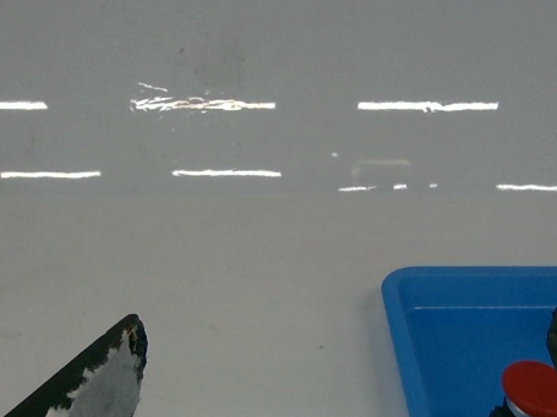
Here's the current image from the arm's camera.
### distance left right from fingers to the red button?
109 mm to the right

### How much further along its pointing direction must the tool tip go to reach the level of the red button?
104 mm

